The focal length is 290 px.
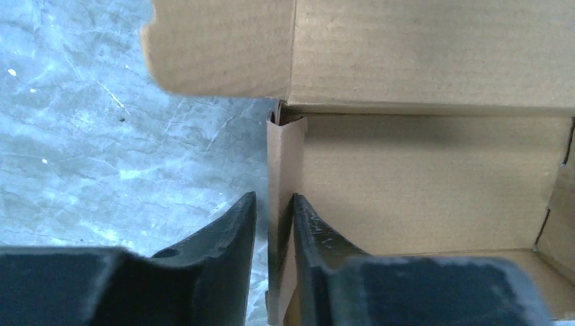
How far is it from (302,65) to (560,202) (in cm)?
17.9

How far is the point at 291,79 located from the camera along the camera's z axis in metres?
0.131

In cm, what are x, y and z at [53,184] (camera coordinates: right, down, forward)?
(-12.5, 1.0, 15.6)

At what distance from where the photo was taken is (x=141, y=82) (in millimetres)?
145

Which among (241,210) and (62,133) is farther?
(62,133)

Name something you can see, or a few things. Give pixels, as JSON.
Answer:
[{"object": "thin upright side wall", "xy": [283, 163]}]

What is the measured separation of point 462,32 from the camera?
136mm

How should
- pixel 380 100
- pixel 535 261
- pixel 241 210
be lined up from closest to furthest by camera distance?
pixel 241 210
pixel 380 100
pixel 535 261

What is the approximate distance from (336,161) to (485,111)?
8.3 cm

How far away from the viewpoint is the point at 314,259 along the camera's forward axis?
70 millimetres

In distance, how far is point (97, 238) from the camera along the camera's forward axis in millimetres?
166

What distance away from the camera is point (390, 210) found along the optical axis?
17.3cm

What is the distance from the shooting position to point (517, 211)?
0.181m

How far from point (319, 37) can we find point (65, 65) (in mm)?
123

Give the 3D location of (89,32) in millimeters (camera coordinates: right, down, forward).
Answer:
(-93, -63, 137)

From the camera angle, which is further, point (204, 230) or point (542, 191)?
point (542, 191)

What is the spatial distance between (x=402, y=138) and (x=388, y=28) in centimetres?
5.8

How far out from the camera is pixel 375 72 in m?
0.137
